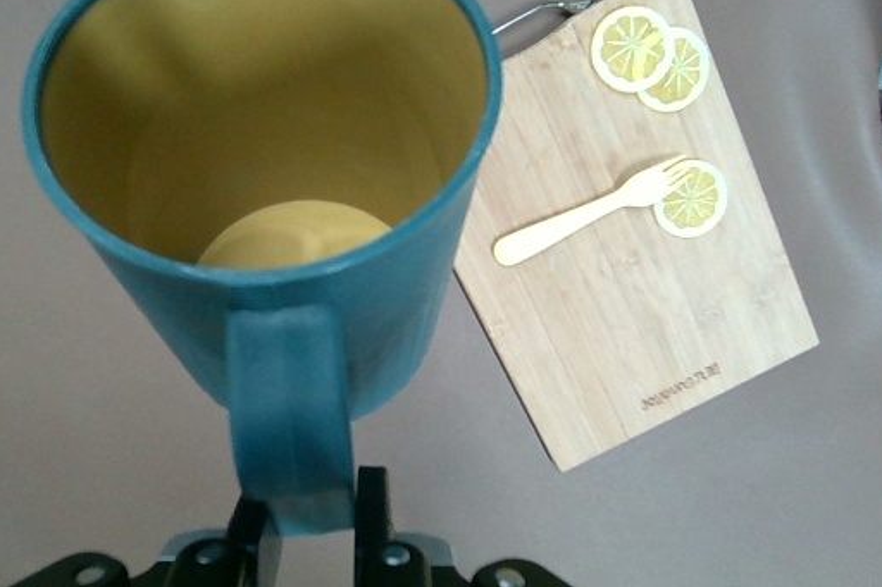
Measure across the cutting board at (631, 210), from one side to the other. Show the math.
Real span ≈ 24.2 cm
Opposite edges: (465, 294), (748, 152)
Span in pixels = sqrt((748 - 465)^2 + (294 - 152)^2) = 317 px
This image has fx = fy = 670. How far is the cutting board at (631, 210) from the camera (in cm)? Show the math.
Distance from the camera = focal length * real span / span in pixels = 670 * 24.2 / 317 = 51.1 cm
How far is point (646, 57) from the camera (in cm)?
47.9
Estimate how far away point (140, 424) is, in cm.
55.0
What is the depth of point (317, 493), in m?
0.105
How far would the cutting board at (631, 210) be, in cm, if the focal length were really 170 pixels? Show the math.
Distance from the camera = focal length * real span / span in pixels = 170 * 24.2 / 317 = 13.0 cm
